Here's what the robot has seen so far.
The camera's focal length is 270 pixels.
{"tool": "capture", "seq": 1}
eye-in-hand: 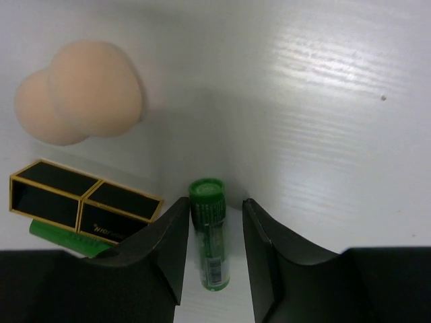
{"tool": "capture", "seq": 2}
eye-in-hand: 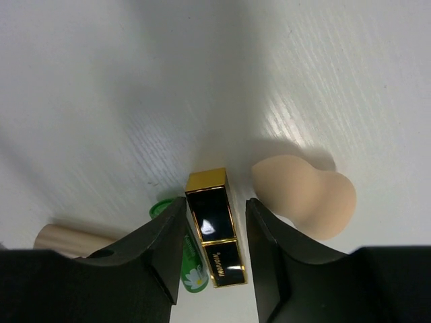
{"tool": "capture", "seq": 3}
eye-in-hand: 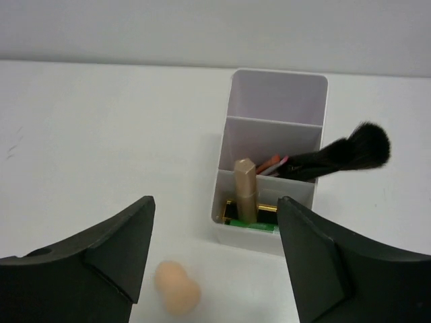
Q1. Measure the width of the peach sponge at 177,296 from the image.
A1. 34 millimetres

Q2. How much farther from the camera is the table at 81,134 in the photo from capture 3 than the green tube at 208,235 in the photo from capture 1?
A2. 286 millimetres

